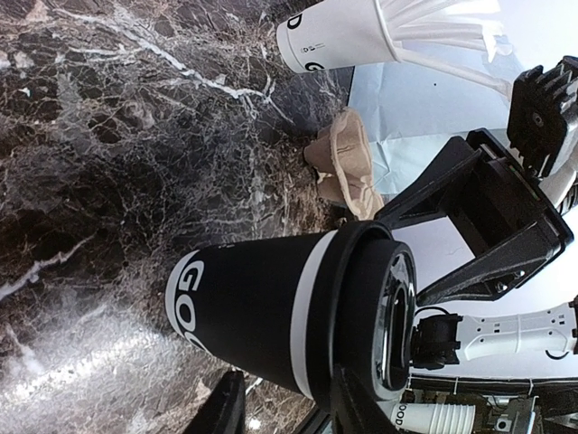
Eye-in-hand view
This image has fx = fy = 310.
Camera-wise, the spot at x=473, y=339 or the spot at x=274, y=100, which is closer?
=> the spot at x=274, y=100
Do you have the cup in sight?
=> yes
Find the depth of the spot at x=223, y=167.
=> 213 mm
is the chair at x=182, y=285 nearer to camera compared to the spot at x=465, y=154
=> not in this picture
